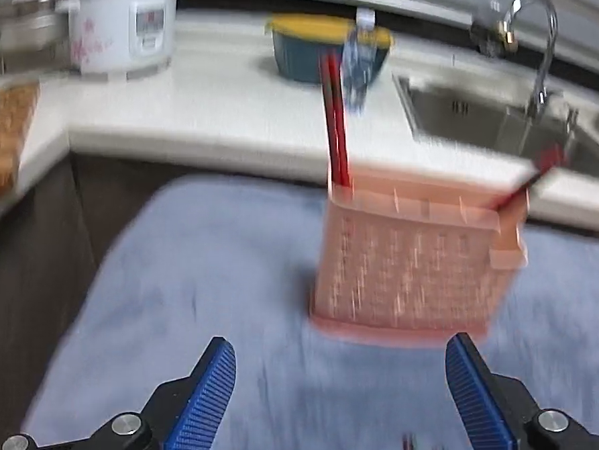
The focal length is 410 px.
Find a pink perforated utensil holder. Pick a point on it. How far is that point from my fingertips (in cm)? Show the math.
Where the fingertips would meet: pixel (336, 340), depth ≈ 13.1 cm
Pink perforated utensil holder: pixel (420, 264), depth ≈ 33.3 cm
Forward = object depth − fingertip depth = 33.3 − 13.1 = 20.2 cm
Right of the fingertips ≈ 6.8 cm
Down from the fingertips ≈ -0.9 cm
Straight-line distance = √(forward² + right² + down²) = √(20.2² + 6.8² + (-0.9)²) = 21.3 cm
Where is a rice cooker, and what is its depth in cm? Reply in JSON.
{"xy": [122, 12], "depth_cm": 62.9}
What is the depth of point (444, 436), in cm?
30.1
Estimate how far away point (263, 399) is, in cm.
31.0
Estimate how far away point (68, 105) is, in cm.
60.1
